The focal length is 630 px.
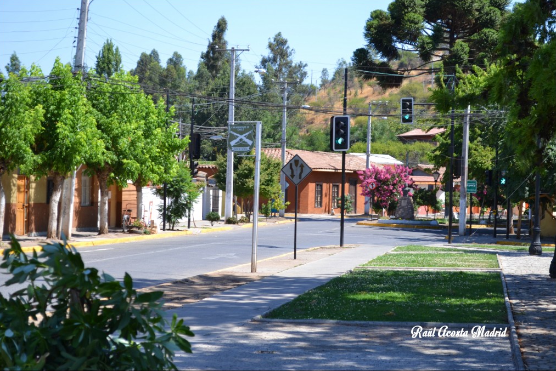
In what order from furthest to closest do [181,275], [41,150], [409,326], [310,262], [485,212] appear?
1. [485,212]
2. [41,150]
3. [310,262]
4. [181,275]
5. [409,326]

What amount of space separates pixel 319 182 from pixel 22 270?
5166 cm

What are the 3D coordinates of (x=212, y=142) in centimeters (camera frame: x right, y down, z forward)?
(-696, -456, 6661)

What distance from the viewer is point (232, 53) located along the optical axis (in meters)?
35.4

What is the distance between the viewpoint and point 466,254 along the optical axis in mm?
20870

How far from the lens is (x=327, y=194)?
56413 millimetres

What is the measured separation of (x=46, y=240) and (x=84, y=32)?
7.46 metres

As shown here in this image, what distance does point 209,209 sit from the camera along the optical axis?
4246 cm

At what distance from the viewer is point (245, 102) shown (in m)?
33.5

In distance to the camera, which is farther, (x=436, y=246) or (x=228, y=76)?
(x=228, y=76)

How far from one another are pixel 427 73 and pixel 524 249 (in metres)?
14.8

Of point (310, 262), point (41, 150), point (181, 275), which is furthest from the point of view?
point (41, 150)

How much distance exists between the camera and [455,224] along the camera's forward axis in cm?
4230

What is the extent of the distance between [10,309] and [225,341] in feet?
13.6

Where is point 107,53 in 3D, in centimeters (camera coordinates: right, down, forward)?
(-1784, -1381, 6553)

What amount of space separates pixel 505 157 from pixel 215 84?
133 ft

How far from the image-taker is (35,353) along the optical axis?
3903 mm

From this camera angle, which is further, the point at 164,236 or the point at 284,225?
the point at 284,225

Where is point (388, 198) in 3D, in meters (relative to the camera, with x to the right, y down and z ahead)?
(7.80, 0.93, 44.23)

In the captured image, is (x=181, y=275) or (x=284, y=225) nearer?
(x=181, y=275)

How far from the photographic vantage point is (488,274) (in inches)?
584

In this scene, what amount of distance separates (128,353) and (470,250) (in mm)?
20701

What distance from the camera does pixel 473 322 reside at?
8755 mm
